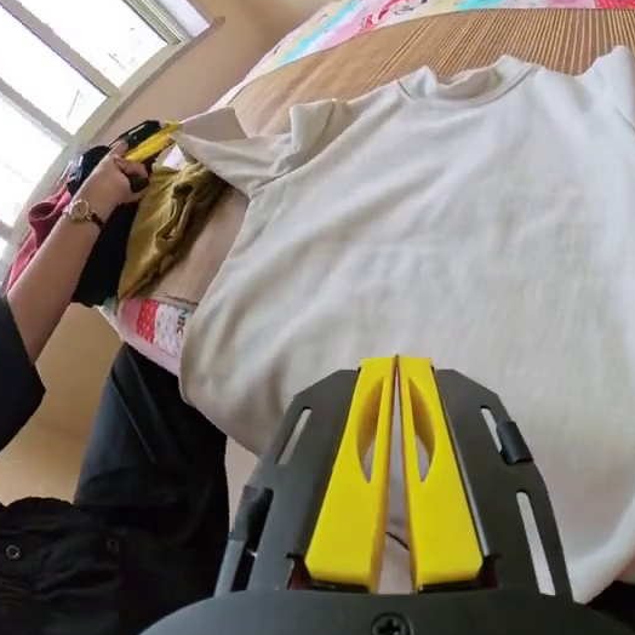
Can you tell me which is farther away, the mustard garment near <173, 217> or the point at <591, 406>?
mustard garment near <173, 217>
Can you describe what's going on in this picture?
A pale short-sleeved top is spread out on a bed, with a black and yellow gripper in front of it and a person at the left using another yellow-tipped gripper on its sleeve.
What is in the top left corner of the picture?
A window
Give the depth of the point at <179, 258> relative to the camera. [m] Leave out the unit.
0.624
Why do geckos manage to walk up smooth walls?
Their toes are covered in tiny hairs that cling to surfaces.
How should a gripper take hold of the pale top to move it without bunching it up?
Pinch its edges gently, keeping it flat
